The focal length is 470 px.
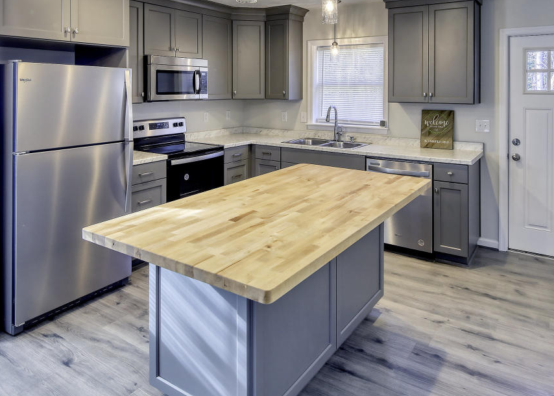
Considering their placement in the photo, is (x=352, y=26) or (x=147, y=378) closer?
(x=147, y=378)

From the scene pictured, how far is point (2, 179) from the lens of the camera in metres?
2.77

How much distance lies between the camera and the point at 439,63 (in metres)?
3.97

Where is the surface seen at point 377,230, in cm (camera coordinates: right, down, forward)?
(62, 20, 288)

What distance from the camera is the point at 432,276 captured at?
12.1 ft

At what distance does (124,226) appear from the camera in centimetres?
181

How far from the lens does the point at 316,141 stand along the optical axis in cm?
493

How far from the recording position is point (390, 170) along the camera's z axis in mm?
4037

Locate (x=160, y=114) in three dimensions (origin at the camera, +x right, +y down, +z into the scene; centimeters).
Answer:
(-113, -81, 451)

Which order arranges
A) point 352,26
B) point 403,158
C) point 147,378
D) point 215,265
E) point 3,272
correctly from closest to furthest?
point 215,265
point 147,378
point 3,272
point 403,158
point 352,26

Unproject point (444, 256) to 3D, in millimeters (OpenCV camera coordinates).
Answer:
(1432, 499, 4010)

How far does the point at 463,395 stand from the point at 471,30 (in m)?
2.86

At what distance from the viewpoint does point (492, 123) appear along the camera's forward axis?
13.3 ft

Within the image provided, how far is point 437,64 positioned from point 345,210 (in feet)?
8.24

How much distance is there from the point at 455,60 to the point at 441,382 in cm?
269

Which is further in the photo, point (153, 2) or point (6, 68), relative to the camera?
point (153, 2)

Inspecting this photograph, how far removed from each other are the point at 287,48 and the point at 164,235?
3.60 metres

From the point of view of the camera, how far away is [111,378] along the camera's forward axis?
2422mm

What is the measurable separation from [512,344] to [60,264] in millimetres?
2771

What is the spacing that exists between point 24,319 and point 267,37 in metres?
3.50

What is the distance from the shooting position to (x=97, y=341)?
9.13 feet

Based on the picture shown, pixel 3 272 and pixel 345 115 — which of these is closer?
pixel 3 272

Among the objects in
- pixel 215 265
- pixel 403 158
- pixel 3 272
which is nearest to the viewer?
pixel 215 265
